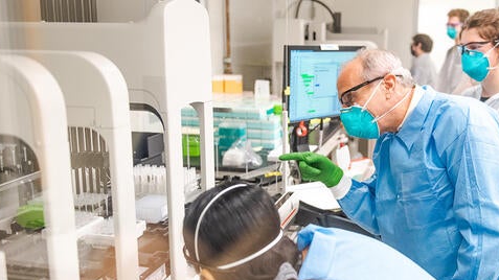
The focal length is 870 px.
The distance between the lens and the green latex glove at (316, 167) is 2.592m.
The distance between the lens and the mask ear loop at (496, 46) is 2.912m.
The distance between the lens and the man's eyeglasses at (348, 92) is 2.369m.
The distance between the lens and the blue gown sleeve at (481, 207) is 2.245m.
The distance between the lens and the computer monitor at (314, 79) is 3.216m.
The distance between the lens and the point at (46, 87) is 1.743m.
